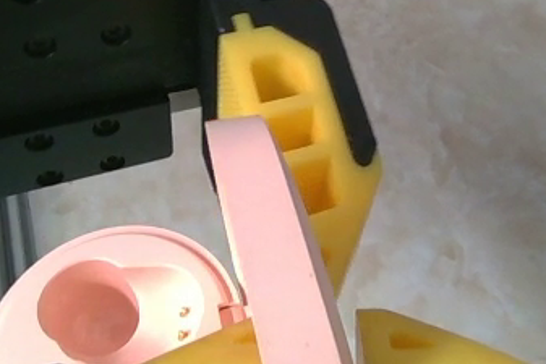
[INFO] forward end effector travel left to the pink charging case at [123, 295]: 0.5 inches
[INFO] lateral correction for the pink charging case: 1.4 inches to the left
